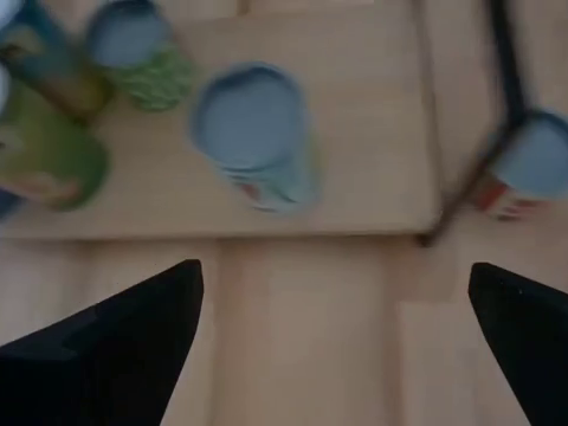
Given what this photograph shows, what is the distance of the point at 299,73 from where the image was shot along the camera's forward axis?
0.31m

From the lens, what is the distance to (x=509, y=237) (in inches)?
10.98

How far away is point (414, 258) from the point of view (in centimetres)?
28.8

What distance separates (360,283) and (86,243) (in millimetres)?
240

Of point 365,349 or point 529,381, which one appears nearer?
point 529,381

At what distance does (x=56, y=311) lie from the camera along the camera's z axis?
333 mm

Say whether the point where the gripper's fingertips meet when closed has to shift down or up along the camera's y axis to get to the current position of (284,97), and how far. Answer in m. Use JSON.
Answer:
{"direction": "up", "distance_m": 0.084}

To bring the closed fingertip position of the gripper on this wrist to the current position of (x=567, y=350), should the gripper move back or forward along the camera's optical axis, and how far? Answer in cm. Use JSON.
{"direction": "back", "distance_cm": 3.9}

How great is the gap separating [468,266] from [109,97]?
0.32 metres

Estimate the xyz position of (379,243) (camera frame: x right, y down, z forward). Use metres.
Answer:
(0.075, 0.024, 0.297)

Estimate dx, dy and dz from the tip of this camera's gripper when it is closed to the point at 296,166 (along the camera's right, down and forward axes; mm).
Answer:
(-11, -46, 105)

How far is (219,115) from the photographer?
214 mm

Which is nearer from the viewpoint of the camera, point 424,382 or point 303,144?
point 303,144

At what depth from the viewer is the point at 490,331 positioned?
3.72 inches

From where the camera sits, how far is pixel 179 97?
0.31 m

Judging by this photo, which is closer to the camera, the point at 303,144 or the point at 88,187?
the point at 303,144

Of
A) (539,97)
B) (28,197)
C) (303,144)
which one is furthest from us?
(539,97)

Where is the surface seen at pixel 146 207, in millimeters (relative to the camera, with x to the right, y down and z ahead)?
(-103, -4, 297)

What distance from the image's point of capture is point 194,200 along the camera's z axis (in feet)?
0.95

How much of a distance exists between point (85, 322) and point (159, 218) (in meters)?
0.23

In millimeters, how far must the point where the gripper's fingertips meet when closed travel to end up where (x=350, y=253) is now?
194

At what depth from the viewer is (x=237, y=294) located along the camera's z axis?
307mm

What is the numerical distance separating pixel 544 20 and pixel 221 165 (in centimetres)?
33.3

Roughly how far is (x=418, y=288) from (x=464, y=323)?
0.04m

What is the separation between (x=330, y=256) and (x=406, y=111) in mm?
123

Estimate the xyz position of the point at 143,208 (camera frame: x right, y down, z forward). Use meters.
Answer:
(-0.105, -0.003, 0.297)

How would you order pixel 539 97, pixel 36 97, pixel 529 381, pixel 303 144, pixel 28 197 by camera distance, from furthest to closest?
pixel 539 97 > pixel 28 197 > pixel 36 97 > pixel 303 144 > pixel 529 381
